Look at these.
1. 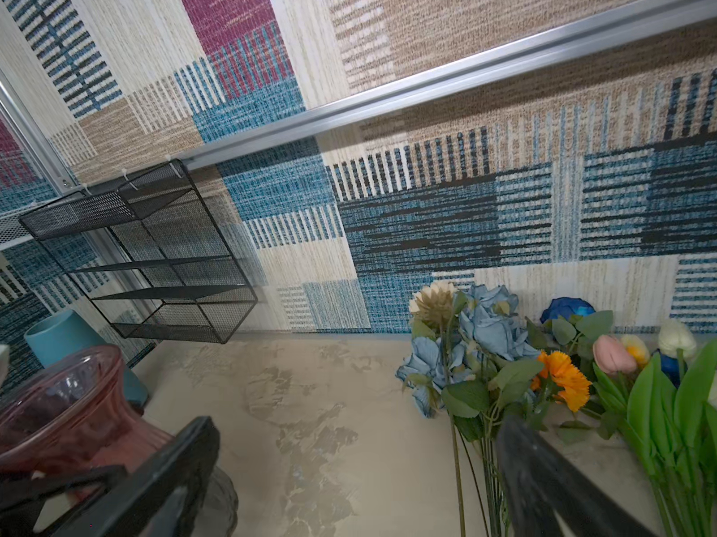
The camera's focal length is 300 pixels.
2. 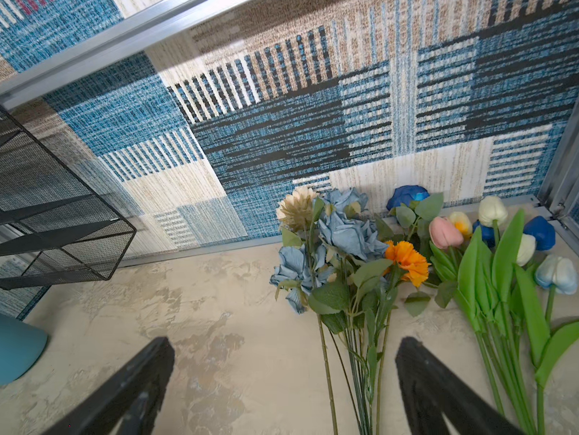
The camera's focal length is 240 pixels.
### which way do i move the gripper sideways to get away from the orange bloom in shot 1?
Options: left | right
left

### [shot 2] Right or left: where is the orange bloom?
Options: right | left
right

